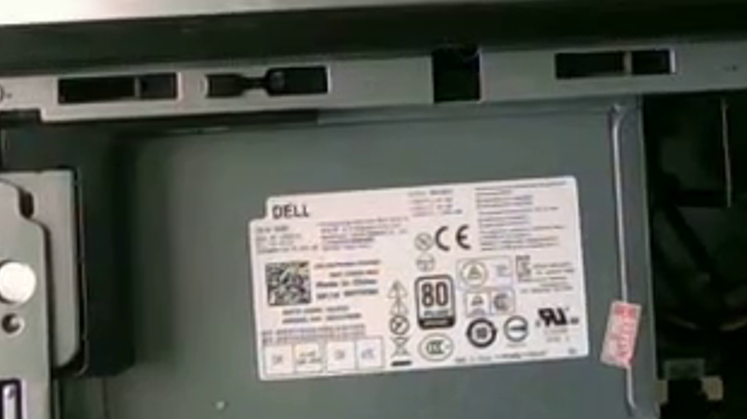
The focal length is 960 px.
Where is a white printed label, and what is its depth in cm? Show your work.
Pixel: (425, 275)
Edge pixels: (253, 290), (582, 267)
Span in the image = √((582 − 253)² + (290 − 267)²) = 330 px
True span ≈ 7.7 cm
Depth = focal length × true span ÷ span in the image = 960 × 7.7 ÷ 330 = 22.4 cm
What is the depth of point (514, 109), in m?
0.224
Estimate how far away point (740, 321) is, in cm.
35.5
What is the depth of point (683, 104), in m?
0.232
